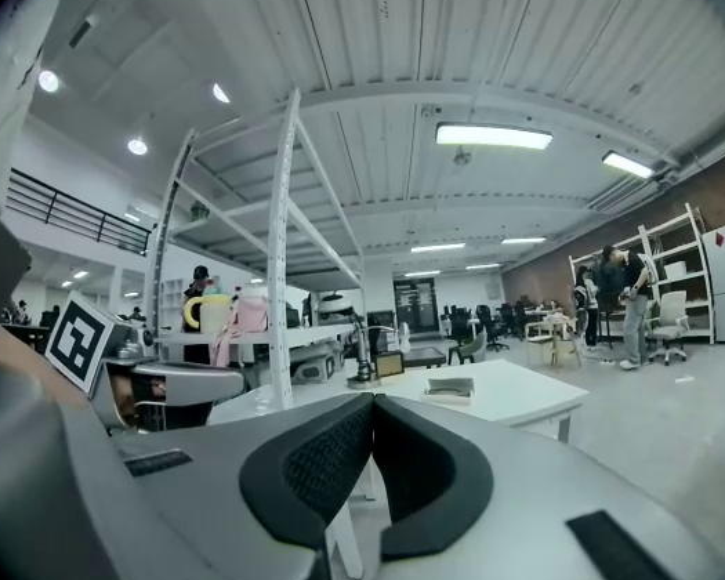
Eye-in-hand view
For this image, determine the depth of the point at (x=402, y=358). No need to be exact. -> 100 centimeters
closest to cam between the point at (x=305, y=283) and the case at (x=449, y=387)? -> the case at (x=449, y=387)
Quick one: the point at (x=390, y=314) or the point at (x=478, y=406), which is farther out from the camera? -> the point at (x=390, y=314)
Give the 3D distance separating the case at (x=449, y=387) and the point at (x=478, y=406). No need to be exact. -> 13 centimeters
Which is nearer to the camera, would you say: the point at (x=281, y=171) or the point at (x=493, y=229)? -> the point at (x=281, y=171)
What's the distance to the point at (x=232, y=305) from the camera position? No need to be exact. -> 66 centimeters
